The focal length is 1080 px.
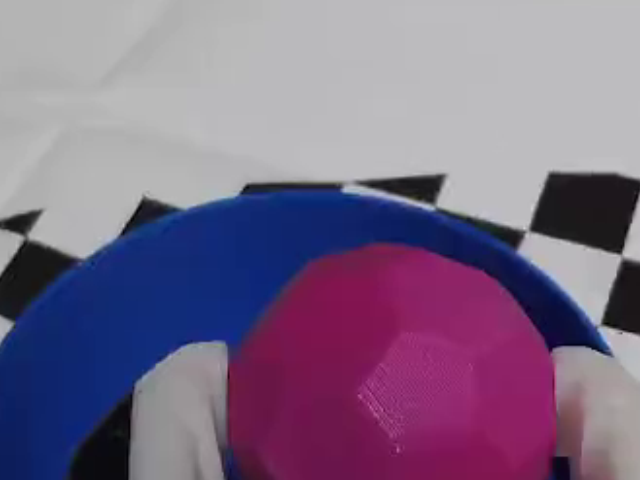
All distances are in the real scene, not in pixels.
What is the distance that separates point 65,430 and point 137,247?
0.036 m

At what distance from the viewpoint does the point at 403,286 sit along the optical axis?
0.118m

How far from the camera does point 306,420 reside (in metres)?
0.112

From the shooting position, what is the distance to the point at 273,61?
0.256 metres

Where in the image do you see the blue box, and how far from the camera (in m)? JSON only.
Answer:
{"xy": [104, 327], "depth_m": 0.179}

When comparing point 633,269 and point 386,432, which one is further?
point 633,269

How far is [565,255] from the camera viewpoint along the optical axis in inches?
8.25

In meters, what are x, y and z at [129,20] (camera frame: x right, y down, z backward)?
(-0.052, -0.057, -0.274)

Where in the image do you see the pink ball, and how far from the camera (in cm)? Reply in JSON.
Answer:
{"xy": [393, 405], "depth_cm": 10.9}

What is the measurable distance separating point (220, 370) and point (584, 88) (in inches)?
5.65

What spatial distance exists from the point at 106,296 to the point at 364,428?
7.8 cm

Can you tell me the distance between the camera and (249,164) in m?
0.235

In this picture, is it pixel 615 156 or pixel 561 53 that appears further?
pixel 561 53

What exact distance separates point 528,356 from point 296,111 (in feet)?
0.449

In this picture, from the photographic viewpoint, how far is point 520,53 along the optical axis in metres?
0.249

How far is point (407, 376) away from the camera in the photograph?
0.110 meters

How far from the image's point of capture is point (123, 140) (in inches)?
9.59

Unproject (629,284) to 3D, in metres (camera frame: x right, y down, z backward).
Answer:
(0.060, 0.009, -0.203)

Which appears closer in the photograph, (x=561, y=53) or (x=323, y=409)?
(x=323, y=409)
